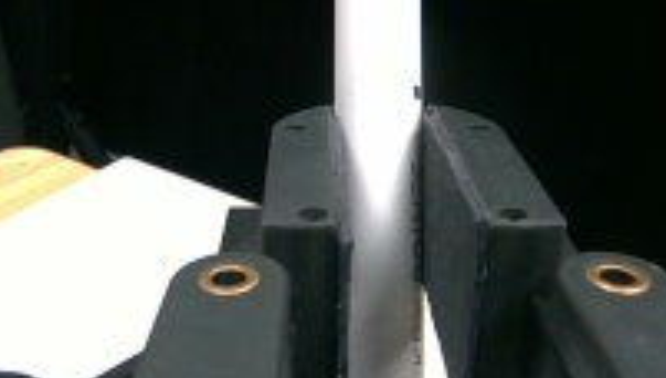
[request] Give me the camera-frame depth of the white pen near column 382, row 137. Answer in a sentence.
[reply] Its depth is about 9.4 cm.
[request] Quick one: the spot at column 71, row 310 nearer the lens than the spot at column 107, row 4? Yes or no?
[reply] yes
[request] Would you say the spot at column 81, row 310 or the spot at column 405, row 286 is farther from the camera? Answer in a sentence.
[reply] The spot at column 81, row 310 is deeper.
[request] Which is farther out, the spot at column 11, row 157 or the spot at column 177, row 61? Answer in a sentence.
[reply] The spot at column 177, row 61 lies farther out.
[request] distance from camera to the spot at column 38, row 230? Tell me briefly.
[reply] Looks like 41.6 cm.
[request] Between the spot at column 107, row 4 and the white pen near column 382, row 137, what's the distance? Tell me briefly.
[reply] approx 128.6 cm
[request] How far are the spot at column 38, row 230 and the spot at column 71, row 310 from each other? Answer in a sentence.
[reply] I get 8.0 cm.
